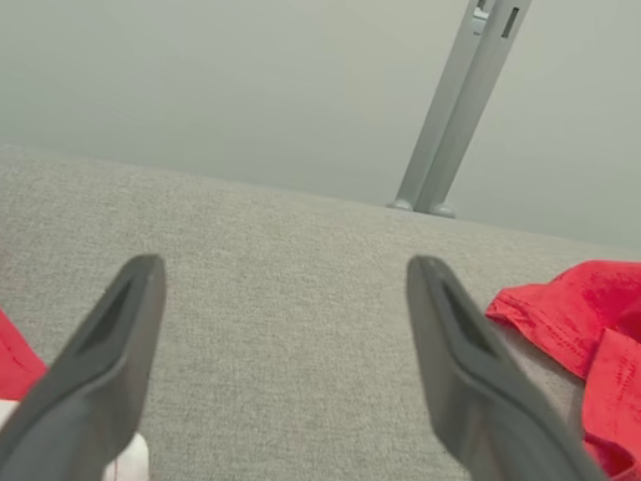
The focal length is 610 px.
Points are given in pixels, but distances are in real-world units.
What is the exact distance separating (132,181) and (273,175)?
1.215ft

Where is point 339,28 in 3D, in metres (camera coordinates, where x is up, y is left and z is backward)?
(0.239, -0.020, -0.687)

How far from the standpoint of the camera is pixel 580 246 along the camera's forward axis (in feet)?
1.732

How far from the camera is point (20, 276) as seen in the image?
279 millimetres

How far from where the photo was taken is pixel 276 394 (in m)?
0.262

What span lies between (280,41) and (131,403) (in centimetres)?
64.9

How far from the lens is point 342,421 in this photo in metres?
0.259

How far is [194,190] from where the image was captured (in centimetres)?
42.0

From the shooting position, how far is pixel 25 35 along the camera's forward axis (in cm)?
62.9

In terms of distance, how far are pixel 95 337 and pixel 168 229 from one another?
271 millimetres

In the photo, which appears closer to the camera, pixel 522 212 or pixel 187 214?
pixel 187 214

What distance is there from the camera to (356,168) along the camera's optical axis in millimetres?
784

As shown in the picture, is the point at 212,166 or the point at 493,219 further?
the point at 493,219

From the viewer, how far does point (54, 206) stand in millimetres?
343

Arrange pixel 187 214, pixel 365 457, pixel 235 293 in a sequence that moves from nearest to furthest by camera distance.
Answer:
1. pixel 365 457
2. pixel 235 293
3. pixel 187 214

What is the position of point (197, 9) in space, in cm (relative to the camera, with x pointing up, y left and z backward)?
(25.1, 13.3, -64.9)

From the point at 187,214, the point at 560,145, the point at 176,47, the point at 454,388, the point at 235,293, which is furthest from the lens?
the point at 560,145

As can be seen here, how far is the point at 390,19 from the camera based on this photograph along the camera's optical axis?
691 mm

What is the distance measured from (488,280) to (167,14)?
0.454m

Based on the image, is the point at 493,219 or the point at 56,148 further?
the point at 493,219

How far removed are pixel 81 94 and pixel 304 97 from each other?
0.844 feet

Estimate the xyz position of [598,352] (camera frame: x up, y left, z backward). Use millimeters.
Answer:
(-55, -137, -314)

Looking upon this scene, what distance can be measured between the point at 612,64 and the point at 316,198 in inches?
20.34
